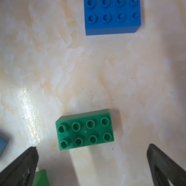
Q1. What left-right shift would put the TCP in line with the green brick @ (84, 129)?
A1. left 0.010 meters

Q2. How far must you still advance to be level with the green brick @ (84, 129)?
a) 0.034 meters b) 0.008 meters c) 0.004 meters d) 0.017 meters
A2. a)

